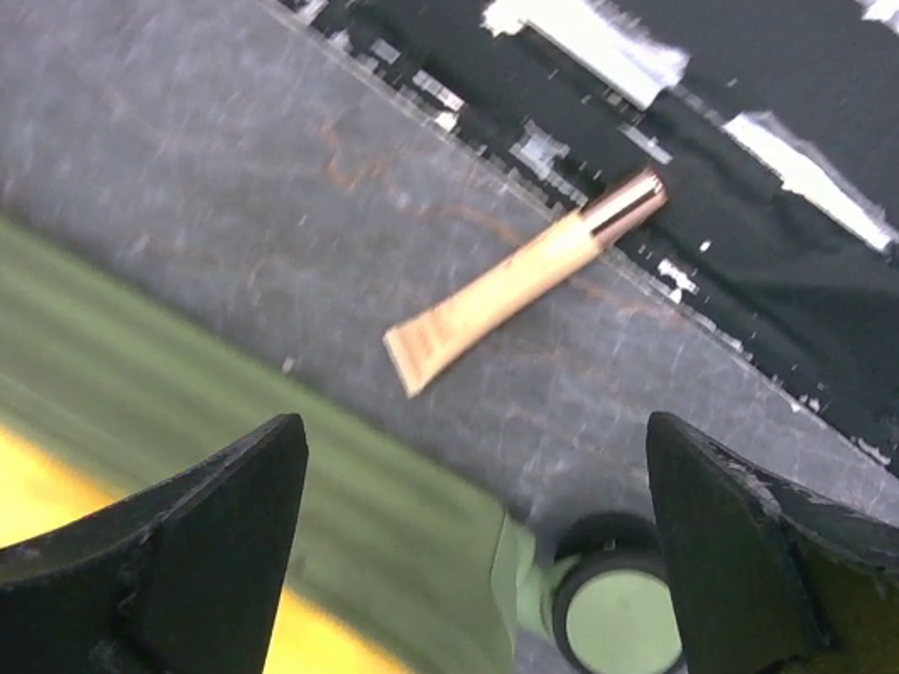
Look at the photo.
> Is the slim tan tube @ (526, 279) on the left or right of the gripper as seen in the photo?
right
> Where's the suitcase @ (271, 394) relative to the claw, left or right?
left
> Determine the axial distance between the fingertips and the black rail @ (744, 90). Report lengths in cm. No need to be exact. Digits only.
13
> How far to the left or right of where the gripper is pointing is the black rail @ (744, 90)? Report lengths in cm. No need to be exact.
9 right
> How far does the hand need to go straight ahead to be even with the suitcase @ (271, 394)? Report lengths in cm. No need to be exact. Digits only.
8
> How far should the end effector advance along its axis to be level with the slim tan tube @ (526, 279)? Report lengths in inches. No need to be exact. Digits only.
4
